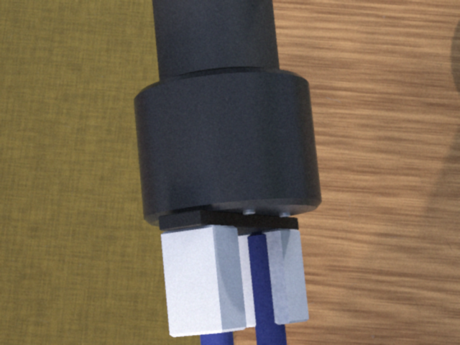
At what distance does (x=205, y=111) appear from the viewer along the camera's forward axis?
16.32 inches

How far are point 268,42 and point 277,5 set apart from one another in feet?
1.122

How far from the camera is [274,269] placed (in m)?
0.458

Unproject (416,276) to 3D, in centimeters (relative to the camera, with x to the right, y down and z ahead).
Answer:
(12.9, 7.2, 71.9)

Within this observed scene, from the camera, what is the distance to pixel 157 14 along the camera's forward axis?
1.470 feet

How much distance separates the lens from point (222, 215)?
0.418 meters

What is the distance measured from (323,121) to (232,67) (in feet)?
1.076

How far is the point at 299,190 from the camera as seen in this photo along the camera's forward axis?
421 mm

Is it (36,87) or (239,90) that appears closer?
(239,90)

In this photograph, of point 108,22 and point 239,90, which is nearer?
point 239,90

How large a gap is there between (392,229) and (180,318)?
0.346m

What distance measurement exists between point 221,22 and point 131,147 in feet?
3.693

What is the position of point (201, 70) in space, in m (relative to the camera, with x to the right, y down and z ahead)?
(-0.012, -0.042, 0.429)

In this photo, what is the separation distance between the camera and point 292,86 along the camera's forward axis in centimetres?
42.9

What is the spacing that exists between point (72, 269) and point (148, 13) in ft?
1.360

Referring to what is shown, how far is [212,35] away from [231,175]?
0.202 feet

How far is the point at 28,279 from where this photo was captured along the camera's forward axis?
1489 millimetres

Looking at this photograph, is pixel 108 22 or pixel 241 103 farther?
pixel 108 22

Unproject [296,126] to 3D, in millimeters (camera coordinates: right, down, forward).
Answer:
(27, -19, 426)

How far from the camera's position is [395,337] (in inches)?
27.81

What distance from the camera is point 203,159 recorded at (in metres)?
0.413
